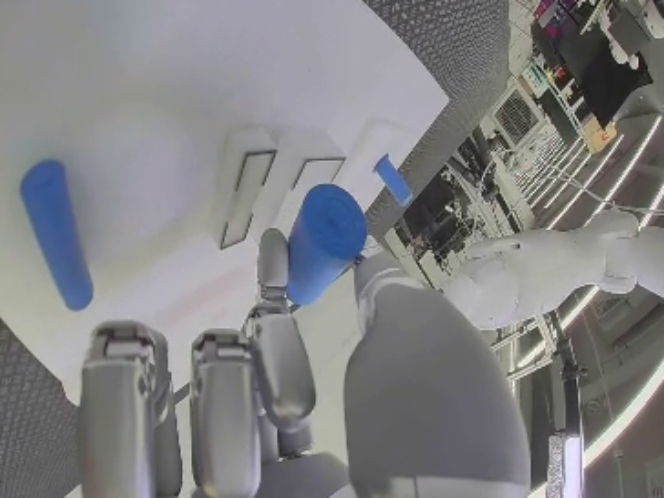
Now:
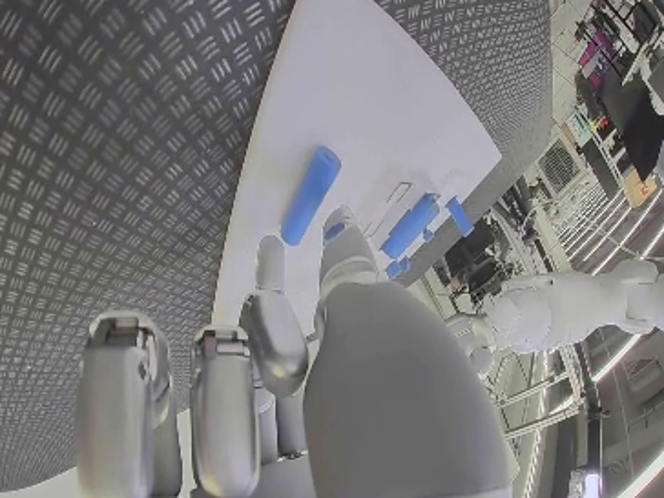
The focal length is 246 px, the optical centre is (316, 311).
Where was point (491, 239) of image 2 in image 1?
[451, 196]
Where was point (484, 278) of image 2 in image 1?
[446, 235]
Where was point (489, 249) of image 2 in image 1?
[449, 206]
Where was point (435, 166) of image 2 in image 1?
[364, 124]
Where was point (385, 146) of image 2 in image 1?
[278, 108]
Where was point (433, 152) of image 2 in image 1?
[357, 106]
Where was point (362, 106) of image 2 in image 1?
[217, 60]
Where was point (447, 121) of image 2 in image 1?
[371, 62]
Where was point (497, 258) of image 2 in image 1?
[457, 214]
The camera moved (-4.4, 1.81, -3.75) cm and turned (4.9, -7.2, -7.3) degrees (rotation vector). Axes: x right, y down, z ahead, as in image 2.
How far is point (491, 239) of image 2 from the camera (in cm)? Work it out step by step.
Same point in image 1: (451, 196)
Lens distortion: too large to triangulate
Estimated depth ≈ 123.9 cm
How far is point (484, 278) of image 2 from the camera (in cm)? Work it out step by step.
Same point in image 1: (446, 235)
Lens distortion: too large to triangulate
Estimated depth ≈ 137.7 cm
